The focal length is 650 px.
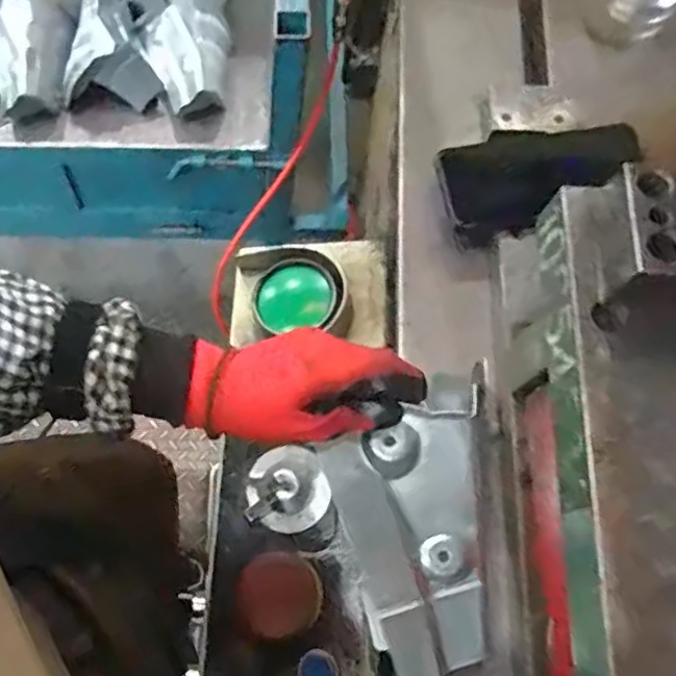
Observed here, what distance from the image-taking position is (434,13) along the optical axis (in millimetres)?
723

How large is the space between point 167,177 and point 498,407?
634mm

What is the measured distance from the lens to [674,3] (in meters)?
0.651

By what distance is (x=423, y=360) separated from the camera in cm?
54.0

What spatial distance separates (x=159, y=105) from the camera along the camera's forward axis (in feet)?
3.655

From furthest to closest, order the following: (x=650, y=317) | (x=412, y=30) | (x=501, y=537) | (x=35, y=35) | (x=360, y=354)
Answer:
(x=35, y=35), (x=412, y=30), (x=501, y=537), (x=650, y=317), (x=360, y=354)

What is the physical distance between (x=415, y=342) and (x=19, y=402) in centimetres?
31.8

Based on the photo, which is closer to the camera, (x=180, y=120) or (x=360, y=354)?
(x=360, y=354)

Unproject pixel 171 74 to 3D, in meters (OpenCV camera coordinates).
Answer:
(-0.292, -0.453, 1.106)

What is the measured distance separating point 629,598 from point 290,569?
0.694 feet

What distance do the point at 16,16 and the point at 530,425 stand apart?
1.137m

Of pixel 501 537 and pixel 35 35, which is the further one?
pixel 35 35

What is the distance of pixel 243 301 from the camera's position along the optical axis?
60.8cm

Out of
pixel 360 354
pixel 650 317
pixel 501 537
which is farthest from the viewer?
pixel 501 537

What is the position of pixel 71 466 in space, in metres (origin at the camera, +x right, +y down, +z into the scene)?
(-0.221, 0.106, 0.507)

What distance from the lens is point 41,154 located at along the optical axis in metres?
0.882

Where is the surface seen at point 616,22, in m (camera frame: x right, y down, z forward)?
(0.260, -0.303, 0.696)

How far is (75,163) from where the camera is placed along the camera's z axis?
90.3cm

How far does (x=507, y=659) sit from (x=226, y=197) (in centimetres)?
74.4

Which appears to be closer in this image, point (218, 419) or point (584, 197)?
point (218, 419)

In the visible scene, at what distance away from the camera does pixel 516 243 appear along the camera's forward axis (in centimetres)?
56.9

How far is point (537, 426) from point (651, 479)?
0.318ft

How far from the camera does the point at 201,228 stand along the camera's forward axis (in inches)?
41.94
